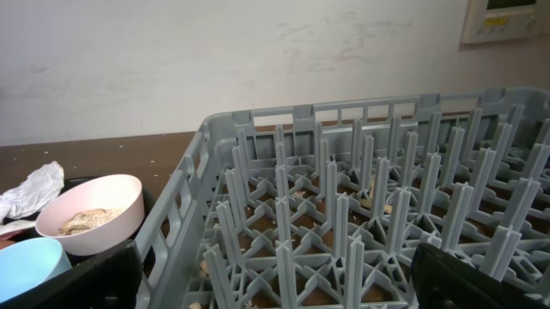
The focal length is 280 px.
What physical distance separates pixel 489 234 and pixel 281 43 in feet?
1.49

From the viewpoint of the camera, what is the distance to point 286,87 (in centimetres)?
59.4

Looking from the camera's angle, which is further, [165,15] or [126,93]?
[126,93]

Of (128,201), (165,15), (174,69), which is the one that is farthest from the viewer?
(174,69)

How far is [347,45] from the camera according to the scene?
54.9cm

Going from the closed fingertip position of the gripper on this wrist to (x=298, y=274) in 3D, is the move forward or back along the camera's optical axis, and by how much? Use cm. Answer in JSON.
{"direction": "forward", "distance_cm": 17.6}

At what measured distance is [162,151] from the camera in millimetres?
571

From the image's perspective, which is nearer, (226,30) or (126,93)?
(226,30)

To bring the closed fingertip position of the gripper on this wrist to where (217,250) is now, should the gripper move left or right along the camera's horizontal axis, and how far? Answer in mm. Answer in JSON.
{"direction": "left", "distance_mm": 41}

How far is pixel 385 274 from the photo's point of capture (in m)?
0.26

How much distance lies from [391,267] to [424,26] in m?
0.47

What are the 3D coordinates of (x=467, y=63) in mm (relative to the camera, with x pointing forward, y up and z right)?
(556, 183, 391)

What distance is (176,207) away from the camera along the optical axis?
0.889ft

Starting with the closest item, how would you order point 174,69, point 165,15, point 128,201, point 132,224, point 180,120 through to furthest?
point 132,224 < point 128,201 < point 165,15 < point 174,69 < point 180,120

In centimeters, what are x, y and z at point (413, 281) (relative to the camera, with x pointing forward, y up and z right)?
(9.5, -4.4, 4.8)

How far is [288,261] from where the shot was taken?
0.684 ft

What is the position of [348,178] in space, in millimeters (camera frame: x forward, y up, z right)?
(387, -33, 105)

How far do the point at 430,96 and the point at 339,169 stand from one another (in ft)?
0.57

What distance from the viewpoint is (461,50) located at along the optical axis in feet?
1.79

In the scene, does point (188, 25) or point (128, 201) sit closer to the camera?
point (128, 201)

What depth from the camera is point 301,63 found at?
0.57 m

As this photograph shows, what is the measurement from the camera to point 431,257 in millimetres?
84

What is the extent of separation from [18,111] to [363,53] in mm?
784

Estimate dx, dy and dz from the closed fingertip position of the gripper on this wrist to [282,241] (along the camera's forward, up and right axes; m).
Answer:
(0.168, -0.048, 0.009)

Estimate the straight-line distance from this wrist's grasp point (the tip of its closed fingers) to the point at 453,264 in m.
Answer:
0.05

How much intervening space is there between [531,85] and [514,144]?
0.26 meters

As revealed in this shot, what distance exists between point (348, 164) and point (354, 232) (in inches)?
5.79
